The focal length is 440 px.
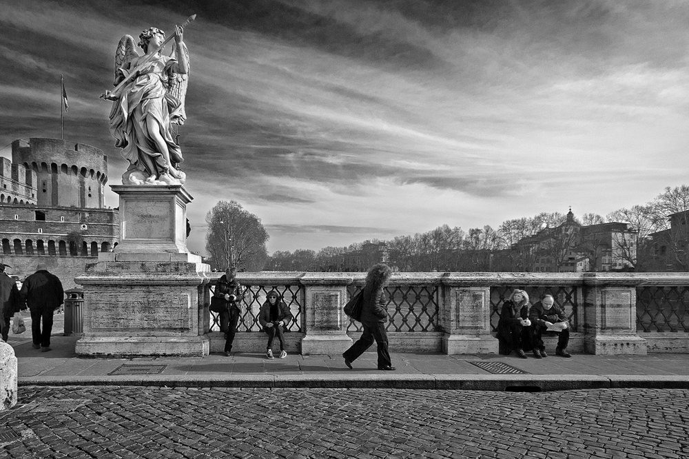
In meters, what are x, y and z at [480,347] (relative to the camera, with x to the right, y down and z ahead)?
(2.18, 1.89, 7.04)

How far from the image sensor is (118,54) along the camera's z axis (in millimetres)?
7246

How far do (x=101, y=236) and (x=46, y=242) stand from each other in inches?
259

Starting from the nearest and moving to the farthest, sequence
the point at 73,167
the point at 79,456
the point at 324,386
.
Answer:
the point at 79,456 < the point at 324,386 < the point at 73,167

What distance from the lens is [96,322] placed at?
6605 millimetres

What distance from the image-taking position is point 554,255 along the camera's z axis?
6906 centimetres

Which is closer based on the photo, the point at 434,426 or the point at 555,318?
the point at 434,426

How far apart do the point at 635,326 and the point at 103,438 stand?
7.64 metres

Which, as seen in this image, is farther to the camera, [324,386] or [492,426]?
[324,386]

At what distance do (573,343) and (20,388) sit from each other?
309 inches

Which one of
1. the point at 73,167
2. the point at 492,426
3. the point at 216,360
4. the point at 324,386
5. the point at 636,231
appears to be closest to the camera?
the point at 492,426

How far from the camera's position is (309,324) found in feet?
22.9

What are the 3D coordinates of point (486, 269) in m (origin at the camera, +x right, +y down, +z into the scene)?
(24.18, 6.77, 75.12)

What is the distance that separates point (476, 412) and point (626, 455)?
1340 mm

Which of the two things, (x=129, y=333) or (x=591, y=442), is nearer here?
(x=591, y=442)

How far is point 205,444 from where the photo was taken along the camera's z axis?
11.8ft

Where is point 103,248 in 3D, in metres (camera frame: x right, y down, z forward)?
(-33.82, 2.65, 61.59)

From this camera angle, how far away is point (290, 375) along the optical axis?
5.50 m

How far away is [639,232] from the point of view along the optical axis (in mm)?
59500

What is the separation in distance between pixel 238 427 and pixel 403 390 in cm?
213

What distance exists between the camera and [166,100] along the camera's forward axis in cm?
725

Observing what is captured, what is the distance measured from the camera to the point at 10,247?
57188 millimetres

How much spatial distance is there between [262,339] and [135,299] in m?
2.02
